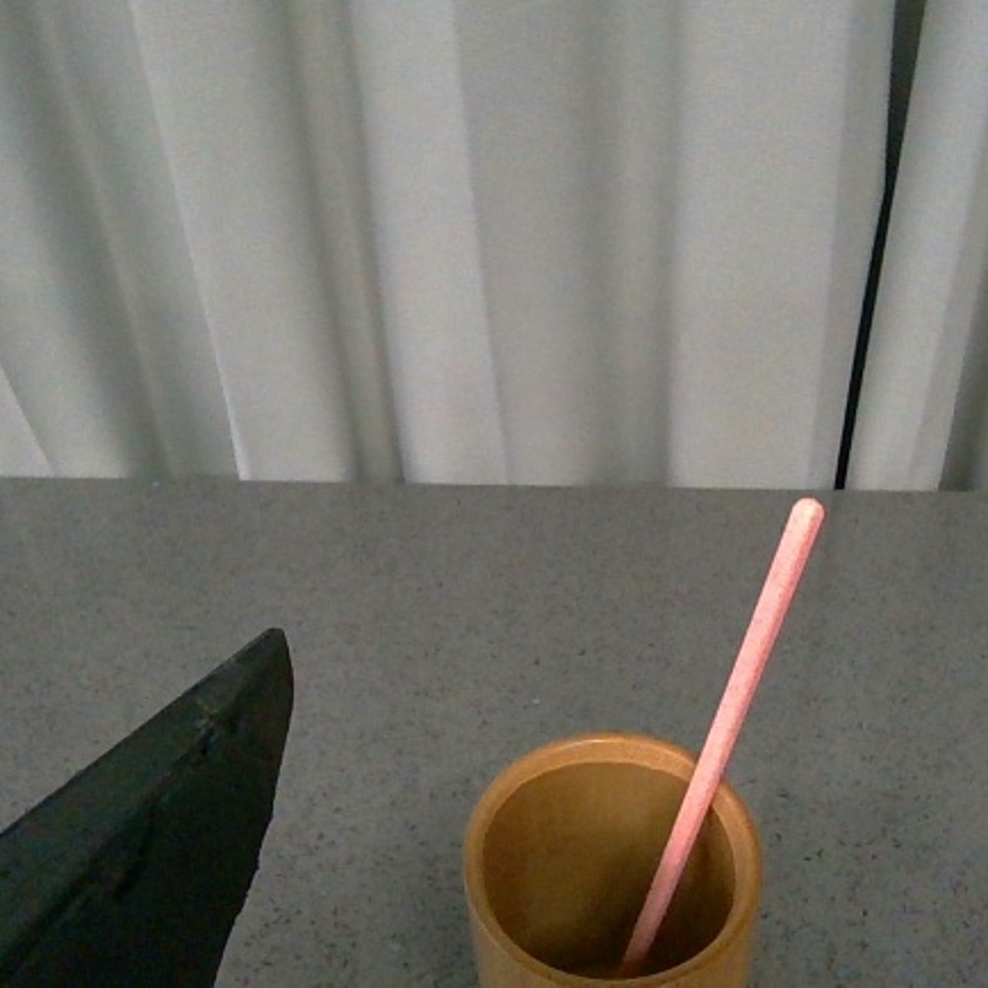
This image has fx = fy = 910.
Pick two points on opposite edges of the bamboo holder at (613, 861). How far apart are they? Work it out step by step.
Actual size ≈ 8.3 cm
Opposite edges: (463, 860), (761, 860)
Apparent size = 761 - 463 = 298 px
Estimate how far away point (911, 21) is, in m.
0.522
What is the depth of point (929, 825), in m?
0.403
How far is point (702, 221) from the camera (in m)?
0.560
